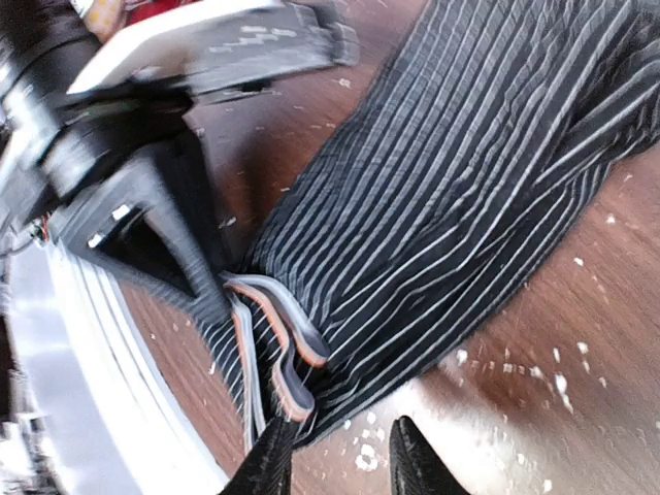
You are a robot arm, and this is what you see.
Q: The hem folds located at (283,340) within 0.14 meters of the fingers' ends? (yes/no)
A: yes
